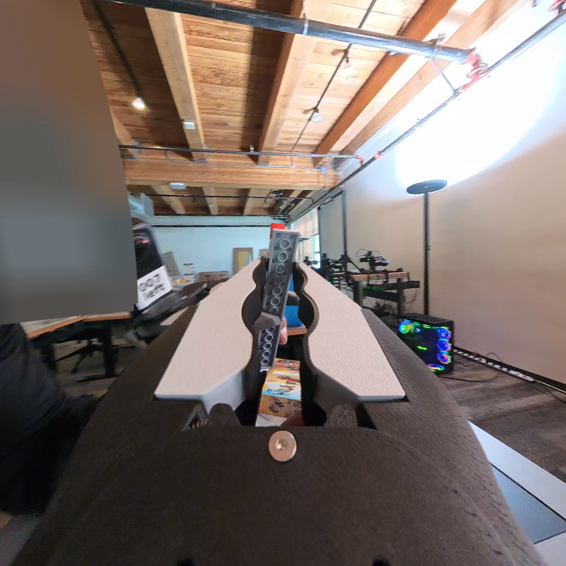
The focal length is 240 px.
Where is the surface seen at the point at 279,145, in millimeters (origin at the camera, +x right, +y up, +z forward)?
(-72, 2697, 4667)

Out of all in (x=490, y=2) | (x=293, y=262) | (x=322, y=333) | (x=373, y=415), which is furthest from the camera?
(x=490, y=2)

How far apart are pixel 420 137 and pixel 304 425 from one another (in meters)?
3.753

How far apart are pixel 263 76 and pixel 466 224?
299.1cm

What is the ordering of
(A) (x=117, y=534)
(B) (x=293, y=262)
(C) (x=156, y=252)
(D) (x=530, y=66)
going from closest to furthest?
(A) (x=117, y=534), (B) (x=293, y=262), (C) (x=156, y=252), (D) (x=530, y=66)

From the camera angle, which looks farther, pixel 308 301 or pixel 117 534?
pixel 308 301

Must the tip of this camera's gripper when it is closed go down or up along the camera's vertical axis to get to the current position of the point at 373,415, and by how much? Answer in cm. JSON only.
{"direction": "down", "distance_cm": 4.8}

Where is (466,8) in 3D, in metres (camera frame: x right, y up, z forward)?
(1.524, 2.281, 1.972)

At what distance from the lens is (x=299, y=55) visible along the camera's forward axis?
2.324 m

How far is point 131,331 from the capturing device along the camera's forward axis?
9.136 feet

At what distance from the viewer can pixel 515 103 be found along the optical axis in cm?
204.2

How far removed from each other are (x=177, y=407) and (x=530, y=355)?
10.018 feet

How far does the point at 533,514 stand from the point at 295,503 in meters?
0.480

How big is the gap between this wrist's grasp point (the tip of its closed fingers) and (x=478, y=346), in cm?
322.0

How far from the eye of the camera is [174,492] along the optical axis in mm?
44

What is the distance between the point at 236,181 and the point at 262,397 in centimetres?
498.6

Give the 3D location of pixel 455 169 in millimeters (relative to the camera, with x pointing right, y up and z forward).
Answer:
(1888, 1250, 2606)

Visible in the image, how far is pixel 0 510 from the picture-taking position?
0.300 meters

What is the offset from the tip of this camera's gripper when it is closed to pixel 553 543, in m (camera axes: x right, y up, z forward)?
(0.309, -0.311, 0.118)

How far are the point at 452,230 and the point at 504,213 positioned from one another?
20.44 inches

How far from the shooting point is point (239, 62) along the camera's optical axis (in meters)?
2.757

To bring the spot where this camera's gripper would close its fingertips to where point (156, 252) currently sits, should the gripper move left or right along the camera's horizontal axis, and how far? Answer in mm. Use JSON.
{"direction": "left", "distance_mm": 123}

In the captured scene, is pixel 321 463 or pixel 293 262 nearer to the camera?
pixel 321 463

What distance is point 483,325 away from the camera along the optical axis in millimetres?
2455

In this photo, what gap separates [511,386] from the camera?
2.003m

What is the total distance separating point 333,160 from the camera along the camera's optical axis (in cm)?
489.1

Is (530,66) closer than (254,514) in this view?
No
